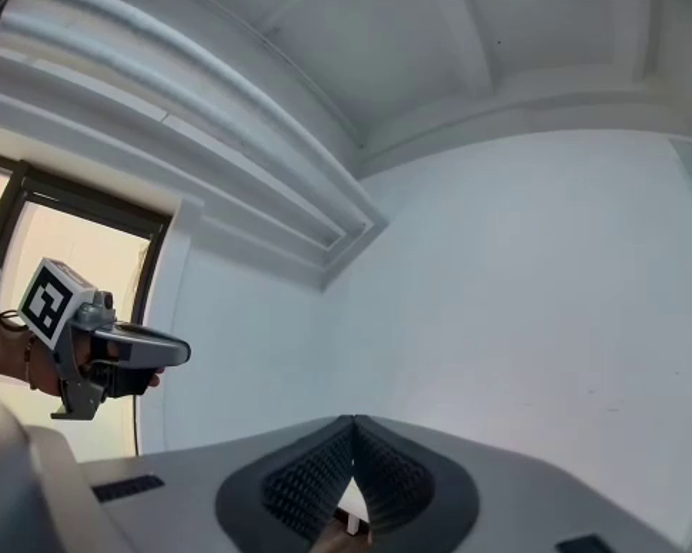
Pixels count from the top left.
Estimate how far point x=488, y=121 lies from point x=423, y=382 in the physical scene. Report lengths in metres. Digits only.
1.91
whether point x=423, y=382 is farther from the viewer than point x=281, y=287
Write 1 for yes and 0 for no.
0
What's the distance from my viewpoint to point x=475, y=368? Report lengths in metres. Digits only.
0.85
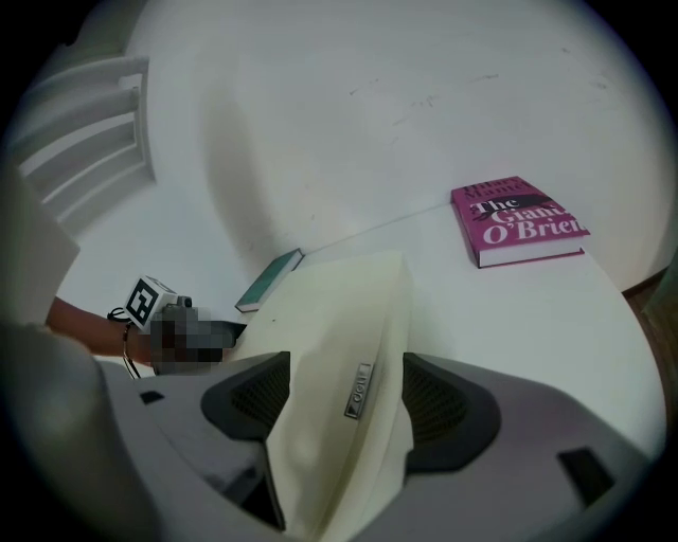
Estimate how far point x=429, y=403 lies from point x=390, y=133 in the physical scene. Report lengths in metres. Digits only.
0.42
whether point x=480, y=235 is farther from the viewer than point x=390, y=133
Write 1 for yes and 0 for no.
0
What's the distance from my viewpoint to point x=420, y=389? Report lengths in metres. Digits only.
0.06
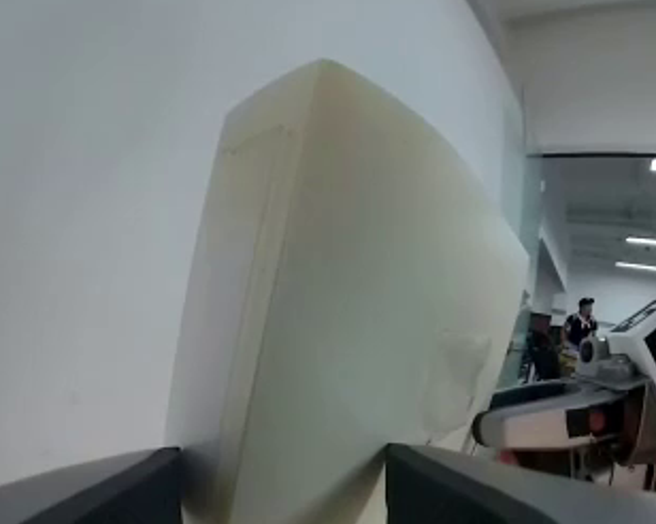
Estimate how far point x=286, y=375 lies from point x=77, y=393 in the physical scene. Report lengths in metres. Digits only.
0.44
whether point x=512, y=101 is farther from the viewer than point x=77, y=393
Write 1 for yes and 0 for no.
1
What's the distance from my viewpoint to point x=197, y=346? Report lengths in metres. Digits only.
0.08
